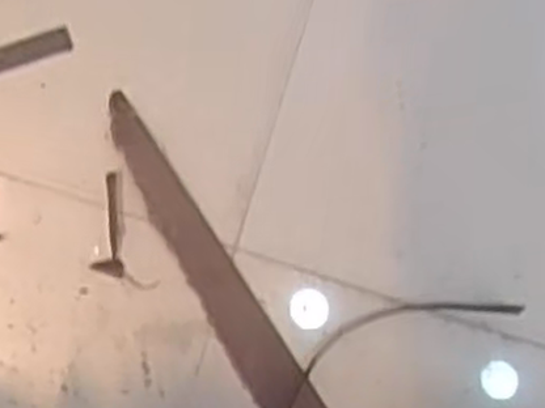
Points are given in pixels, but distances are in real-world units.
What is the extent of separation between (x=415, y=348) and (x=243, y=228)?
0.156m

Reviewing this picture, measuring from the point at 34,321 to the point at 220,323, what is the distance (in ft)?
0.434

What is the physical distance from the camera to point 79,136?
69.5 cm

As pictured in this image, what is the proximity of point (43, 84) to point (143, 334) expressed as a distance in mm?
191

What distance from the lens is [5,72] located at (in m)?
0.691

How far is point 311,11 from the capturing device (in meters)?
0.729

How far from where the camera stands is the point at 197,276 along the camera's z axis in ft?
2.324

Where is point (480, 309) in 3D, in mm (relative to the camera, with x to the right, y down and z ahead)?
(152, 78, 743)

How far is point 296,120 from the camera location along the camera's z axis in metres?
0.728

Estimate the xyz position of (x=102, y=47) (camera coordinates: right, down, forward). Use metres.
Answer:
(-0.121, -0.112, 0.704)

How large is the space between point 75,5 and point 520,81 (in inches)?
13.12

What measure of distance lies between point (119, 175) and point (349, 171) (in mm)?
167

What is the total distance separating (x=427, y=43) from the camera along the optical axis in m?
0.740

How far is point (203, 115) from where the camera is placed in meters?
0.715

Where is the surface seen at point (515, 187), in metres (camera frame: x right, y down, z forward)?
(0.181, -0.012, 0.761)

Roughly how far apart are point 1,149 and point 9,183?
0.025m

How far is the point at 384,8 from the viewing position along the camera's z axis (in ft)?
2.408

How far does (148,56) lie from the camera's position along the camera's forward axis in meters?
0.710
